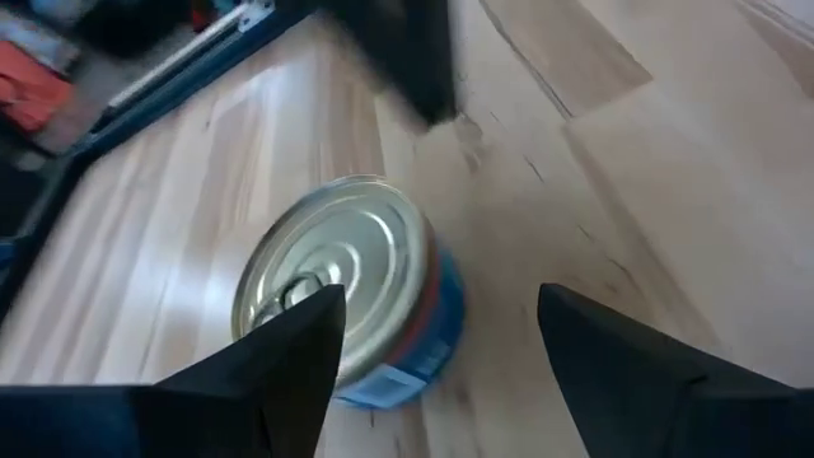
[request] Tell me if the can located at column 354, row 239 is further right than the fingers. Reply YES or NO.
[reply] NO
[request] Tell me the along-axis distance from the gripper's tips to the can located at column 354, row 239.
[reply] 1.6 in
